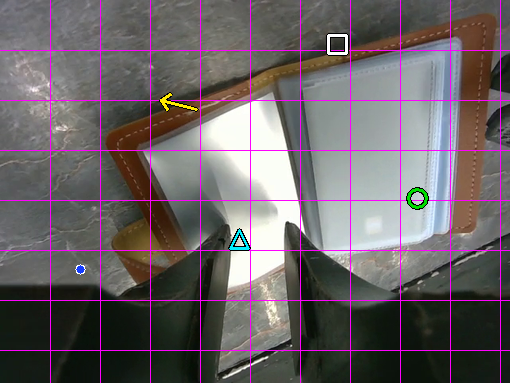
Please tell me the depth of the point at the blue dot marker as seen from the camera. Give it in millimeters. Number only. 135
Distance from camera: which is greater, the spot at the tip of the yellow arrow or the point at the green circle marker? point at the green circle marker
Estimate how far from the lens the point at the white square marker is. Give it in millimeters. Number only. 137
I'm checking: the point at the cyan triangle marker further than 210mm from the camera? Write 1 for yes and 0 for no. 0
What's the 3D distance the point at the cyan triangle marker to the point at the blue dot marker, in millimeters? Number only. 71
